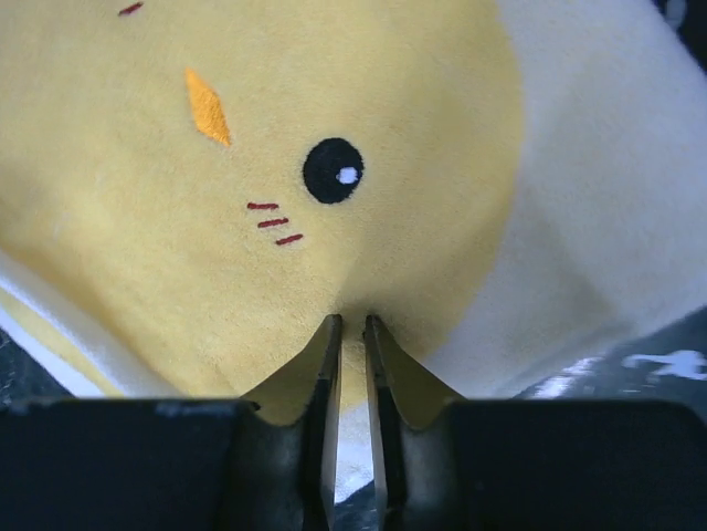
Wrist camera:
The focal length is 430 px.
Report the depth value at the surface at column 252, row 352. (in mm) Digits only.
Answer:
174
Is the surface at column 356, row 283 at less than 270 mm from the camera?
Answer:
yes
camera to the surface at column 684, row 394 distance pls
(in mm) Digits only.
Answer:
131
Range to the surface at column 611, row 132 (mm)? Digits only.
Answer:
122
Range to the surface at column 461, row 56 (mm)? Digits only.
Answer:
127
